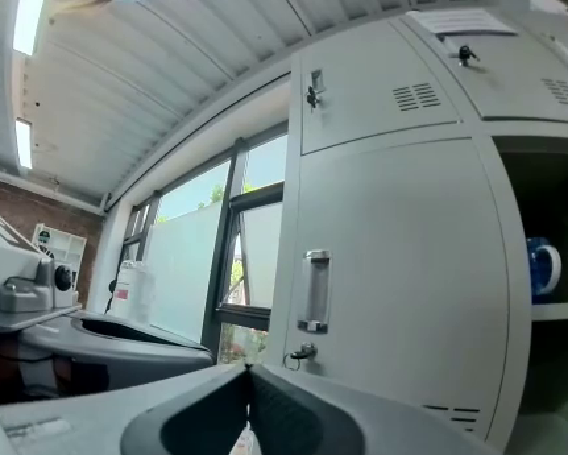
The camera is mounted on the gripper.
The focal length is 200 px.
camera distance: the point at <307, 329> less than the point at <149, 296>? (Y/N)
Y
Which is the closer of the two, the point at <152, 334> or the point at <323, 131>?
The point at <152, 334>
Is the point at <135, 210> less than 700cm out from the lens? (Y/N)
Y
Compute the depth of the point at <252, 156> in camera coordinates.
Roughly 181.4cm
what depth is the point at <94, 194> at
Roughly 303.3cm
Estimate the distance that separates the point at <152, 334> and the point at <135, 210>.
Roughly 401.1cm
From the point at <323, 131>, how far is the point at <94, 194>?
Roughly 476.4cm
